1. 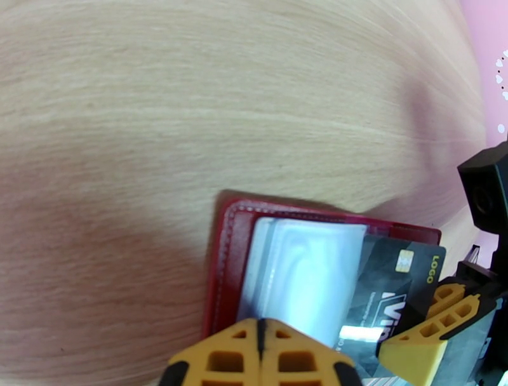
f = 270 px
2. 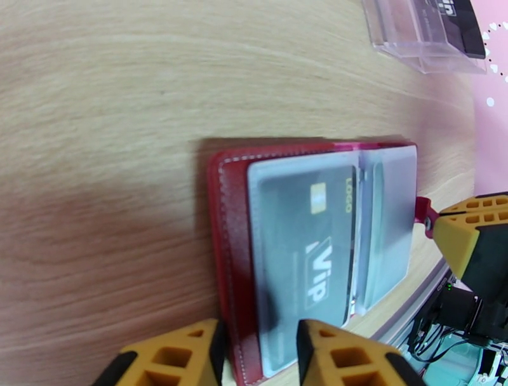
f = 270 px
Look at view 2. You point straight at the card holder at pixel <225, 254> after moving 0.012m left and 0.030m up.
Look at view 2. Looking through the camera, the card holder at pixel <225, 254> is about 0.083m away.
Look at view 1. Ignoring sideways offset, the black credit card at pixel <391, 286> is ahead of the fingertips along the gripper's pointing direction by 0.024m.
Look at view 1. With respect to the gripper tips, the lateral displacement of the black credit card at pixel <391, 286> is 0.065m right.
